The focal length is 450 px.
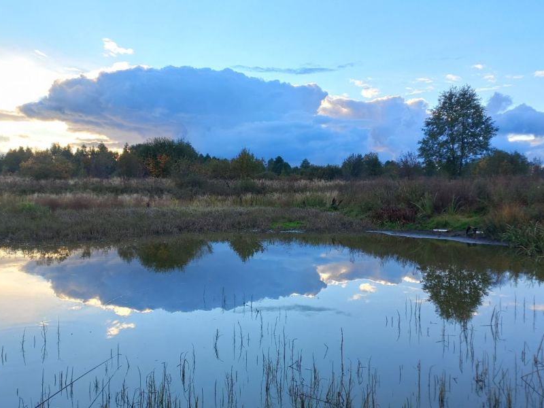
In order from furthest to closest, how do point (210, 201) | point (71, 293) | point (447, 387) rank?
point (210, 201)
point (71, 293)
point (447, 387)

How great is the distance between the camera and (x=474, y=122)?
3636 centimetres

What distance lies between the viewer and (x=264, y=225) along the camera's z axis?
17.9 m

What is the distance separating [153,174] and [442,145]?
112 feet

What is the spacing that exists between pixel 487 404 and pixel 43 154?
5331 centimetres

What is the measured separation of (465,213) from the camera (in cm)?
1747

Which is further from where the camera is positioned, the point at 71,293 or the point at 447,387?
the point at 71,293

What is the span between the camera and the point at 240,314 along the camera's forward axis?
6.81 m

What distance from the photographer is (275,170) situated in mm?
76810

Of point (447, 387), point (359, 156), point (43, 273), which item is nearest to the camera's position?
point (447, 387)

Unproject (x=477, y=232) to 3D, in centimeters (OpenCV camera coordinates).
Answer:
(688, 95, 1496)

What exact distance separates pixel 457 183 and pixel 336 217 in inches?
209

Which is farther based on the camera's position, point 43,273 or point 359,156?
point 359,156

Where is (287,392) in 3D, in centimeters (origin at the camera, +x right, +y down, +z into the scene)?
(15, 182, 433)

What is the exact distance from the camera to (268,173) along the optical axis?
51383 mm

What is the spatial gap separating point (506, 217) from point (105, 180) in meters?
30.8

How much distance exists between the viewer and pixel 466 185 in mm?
18384

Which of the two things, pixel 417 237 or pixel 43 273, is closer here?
pixel 43 273

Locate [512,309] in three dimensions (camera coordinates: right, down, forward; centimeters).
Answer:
(370, 163, 686)

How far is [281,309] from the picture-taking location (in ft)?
23.4

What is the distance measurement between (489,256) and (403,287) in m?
4.20

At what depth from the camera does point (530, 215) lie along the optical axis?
13.2 metres

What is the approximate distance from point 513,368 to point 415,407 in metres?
1.44
